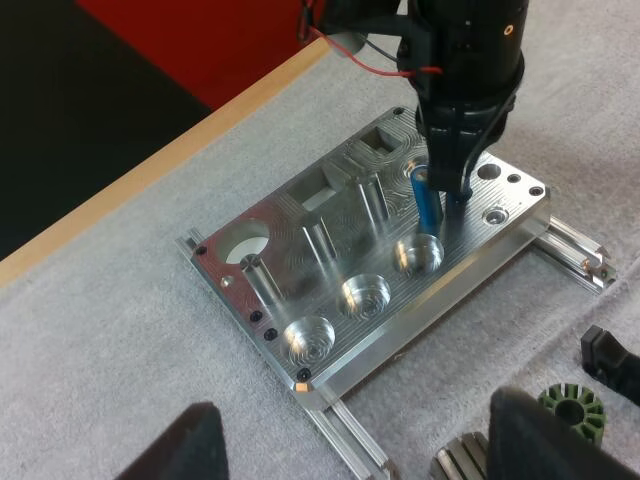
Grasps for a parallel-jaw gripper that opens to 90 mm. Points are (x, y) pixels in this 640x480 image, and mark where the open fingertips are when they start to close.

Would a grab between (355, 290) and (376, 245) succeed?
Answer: No

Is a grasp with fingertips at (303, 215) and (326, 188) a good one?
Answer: No

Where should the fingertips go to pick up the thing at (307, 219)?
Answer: [[298, 256], [345, 237]]

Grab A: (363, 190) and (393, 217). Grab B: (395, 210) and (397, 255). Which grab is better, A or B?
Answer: A

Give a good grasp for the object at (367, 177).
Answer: [[355, 225], [393, 189]]

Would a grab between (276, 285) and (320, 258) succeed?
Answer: No

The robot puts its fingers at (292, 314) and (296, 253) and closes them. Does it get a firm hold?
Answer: No

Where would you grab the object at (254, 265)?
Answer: [[242, 300], [287, 273]]

